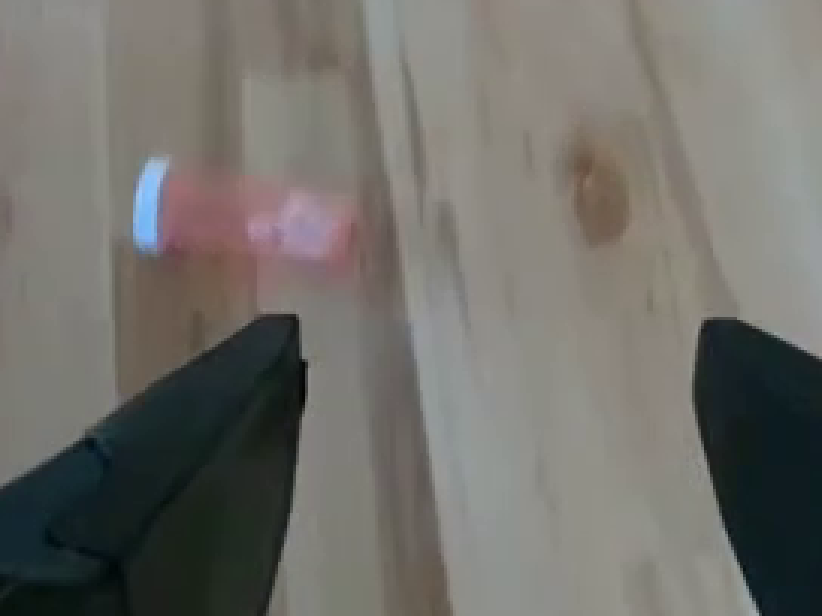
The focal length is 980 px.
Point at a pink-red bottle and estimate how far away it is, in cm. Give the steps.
Position in the image: (203, 215)
Edges: (134, 203), (354, 219)
Size in pixels = √((354 − 134)² + (219 − 203)²) = 221 px
Physical size ≈ 6.5 cm
Depth = focal length × physical size ÷ size in pixels = 980 × 6.5 ÷ 221 = 28.8 cm
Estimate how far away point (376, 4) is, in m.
0.33
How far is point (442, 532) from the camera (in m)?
0.27
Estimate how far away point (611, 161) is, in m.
0.31
